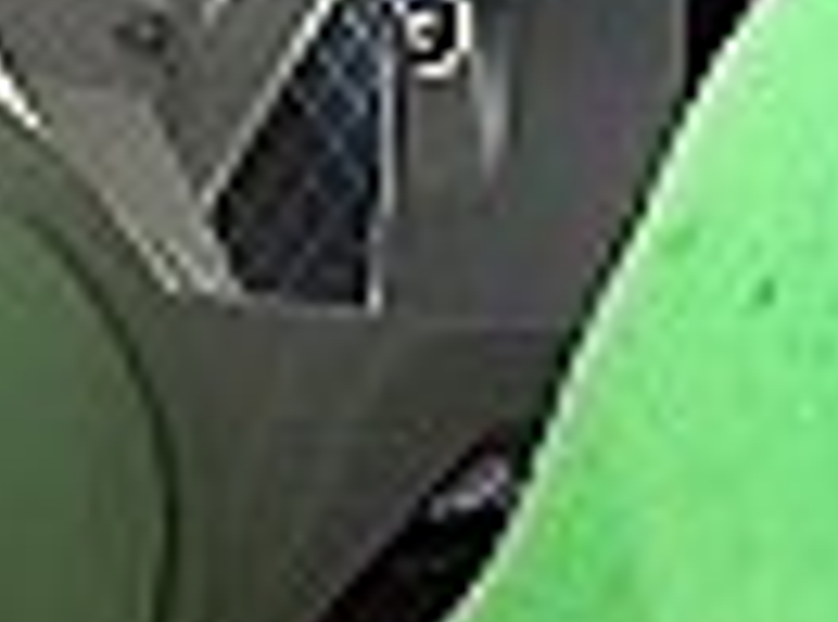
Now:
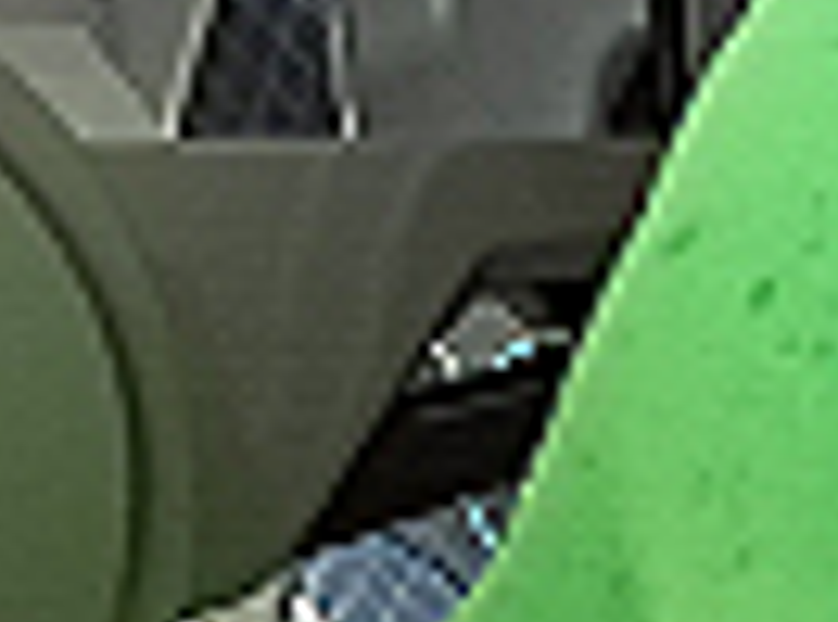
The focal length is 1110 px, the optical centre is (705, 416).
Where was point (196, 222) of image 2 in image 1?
[245, 366]
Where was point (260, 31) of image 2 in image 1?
[312, 134]
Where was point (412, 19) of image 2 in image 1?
[462, 159]
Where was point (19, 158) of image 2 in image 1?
[121, 318]
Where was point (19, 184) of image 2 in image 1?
[116, 340]
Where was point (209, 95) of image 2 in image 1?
[251, 182]
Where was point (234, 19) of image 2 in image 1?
[289, 120]
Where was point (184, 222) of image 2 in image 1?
[234, 365]
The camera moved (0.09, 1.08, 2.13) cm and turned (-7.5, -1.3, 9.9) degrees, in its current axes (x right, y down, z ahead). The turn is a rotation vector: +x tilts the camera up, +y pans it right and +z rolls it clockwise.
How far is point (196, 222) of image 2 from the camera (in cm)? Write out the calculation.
Same point in image 1: (245, 366)
Lens distortion: small
With the camera's turn undone = (245, 366) rotated by (7.5, 1.3, -9.9) degrees = (256, 299)
Parallax in y = 299 − 222 = 77 px
Pixels from centre = 299 − 416 = -117 px
Depth = (focal length × move down − pixels from centre × move ahead) / parallax = (1110 × 1.08 − (-117) × 2.13) / 77 = (1198.8 − (-249.21)) / 77 = 1448.01 / 77 = 18.8 cm
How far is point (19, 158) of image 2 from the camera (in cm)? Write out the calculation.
Same point in image 1: (121, 318)
Lens distortion: small
With the camera's turn undone = (121, 318) rotated by (7.5, 1.3, -9.9) degrees = (124, 273)
Parallax in y = 273 − 158 = 115 px
Pixels from centre = 273 − 416 = -143 px
Depth = (focal length × move down − pixels from centre × move ahead) / parallax = (1110 × 1.08 − (-143) × 2.13) / 115 = (1198.8 − (-304.59)) / 115 = 1503.39 / 115 = 13.1 cm
